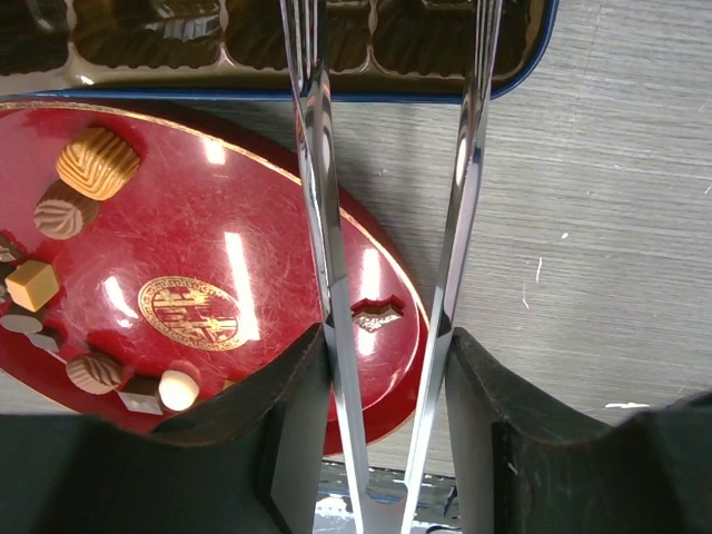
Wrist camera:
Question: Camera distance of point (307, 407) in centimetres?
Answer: 9.9 centimeters

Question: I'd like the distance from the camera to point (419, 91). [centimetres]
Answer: 13.6 centimeters

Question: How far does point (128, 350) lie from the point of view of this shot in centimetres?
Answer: 35.1 centimeters

